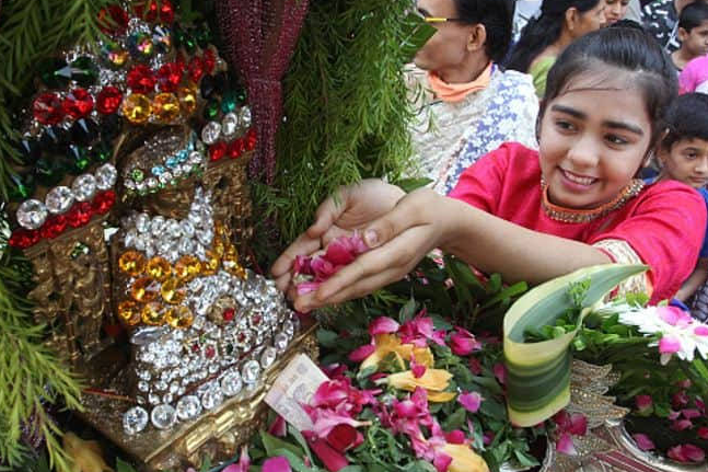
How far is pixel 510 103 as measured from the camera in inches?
75.7

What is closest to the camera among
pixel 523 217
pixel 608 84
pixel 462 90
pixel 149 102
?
pixel 149 102

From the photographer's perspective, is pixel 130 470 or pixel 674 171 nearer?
pixel 130 470

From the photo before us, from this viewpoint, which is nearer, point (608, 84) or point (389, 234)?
point (389, 234)

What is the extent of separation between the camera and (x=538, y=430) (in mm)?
951

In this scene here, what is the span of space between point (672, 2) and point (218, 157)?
393cm

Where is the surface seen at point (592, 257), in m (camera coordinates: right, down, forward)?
(0.36, 0.03, 1.01)

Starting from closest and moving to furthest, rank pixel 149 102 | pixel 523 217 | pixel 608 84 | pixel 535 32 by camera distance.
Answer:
pixel 149 102 < pixel 608 84 < pixel 523 217 < pixel 535 32

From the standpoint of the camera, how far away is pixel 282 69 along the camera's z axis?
81 centimetres

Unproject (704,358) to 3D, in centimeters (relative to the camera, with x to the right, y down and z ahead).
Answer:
(46, 16, 87)

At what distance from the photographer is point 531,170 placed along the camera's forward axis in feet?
4.44

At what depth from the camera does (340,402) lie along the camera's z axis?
2.58 feet

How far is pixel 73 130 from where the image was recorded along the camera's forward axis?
599 mm

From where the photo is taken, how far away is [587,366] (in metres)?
0.91

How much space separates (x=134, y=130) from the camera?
0.69 metres

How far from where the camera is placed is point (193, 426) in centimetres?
74

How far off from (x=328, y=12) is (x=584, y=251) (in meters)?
0.51

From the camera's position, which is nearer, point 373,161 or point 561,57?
point 373,161

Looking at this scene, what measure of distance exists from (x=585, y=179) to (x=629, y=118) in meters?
0.12

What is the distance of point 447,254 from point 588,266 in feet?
0.69

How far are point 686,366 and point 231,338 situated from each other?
1.98ft

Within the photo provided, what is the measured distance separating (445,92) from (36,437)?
153 cm

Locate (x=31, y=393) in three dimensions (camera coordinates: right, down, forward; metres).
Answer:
(-0.27, 0.13, 0.54)
